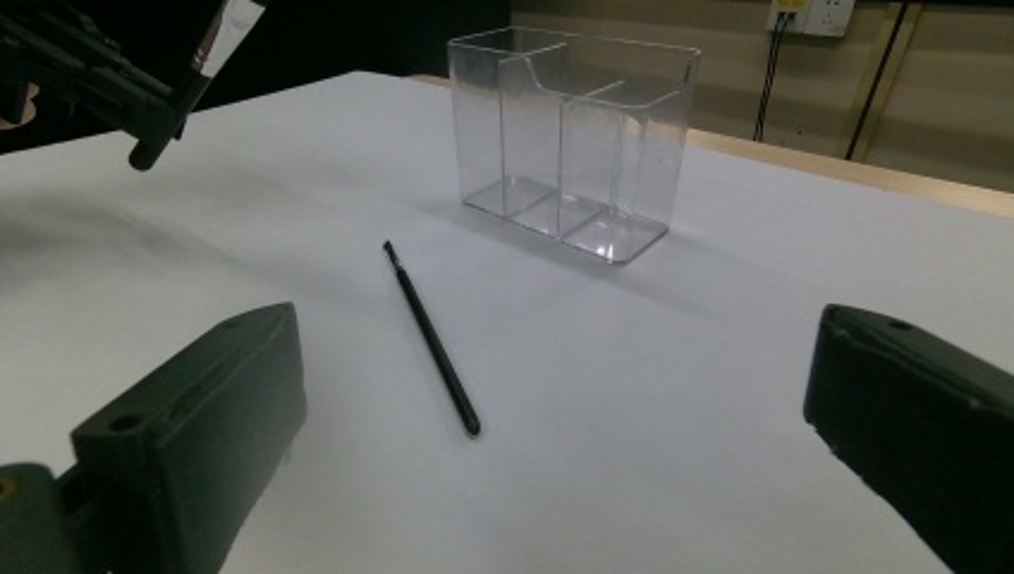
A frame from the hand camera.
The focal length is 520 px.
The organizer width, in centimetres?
13.1 centimetres

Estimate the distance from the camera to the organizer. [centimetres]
24.9 centimetres

